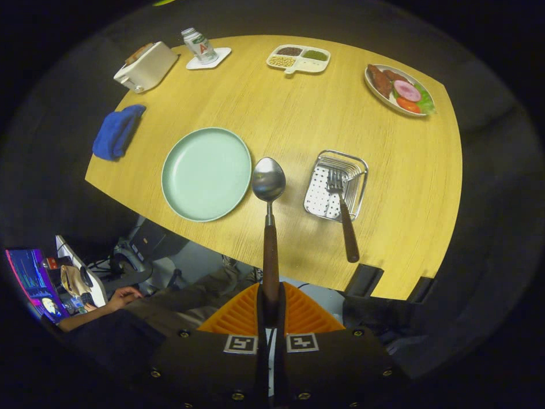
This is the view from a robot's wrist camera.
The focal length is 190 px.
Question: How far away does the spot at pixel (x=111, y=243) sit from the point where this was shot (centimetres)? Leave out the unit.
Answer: 115.5

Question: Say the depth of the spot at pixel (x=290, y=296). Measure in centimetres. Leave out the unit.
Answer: 11.4

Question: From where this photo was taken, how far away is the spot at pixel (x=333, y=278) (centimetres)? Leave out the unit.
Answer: 32.1

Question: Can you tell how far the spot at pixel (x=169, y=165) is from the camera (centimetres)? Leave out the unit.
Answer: 36.7

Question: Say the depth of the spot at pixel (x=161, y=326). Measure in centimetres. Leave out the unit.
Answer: 32.4

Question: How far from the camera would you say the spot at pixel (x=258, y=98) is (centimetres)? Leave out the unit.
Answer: 37.4

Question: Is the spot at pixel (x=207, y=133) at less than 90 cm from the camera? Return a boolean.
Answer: True

